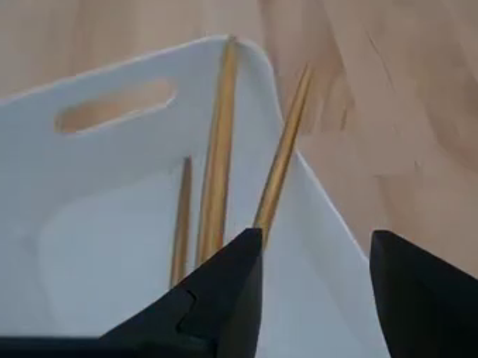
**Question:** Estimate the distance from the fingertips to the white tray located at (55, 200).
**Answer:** 182 millimeters.

